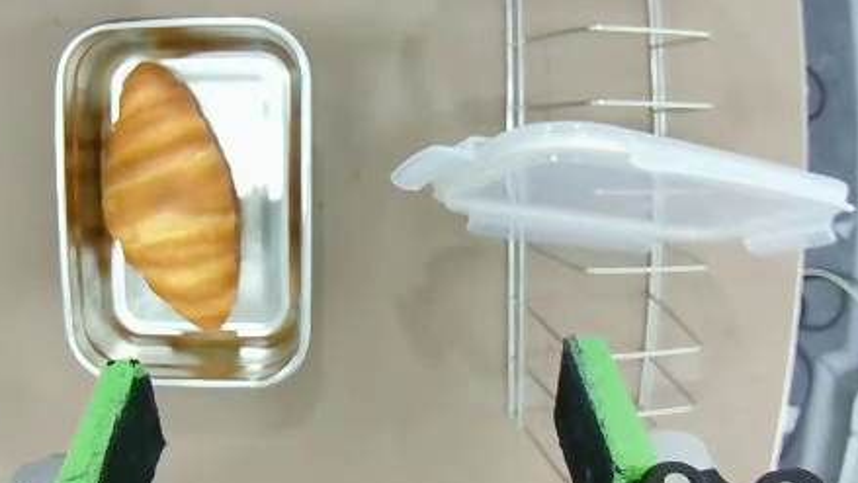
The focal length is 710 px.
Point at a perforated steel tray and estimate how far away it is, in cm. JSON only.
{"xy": [247, 67], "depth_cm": 38.9}
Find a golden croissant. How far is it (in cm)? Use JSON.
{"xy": [169, 188], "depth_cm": 34.9}
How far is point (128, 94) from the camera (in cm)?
36.2
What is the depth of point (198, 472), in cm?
42.0
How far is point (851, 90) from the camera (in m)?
1.304
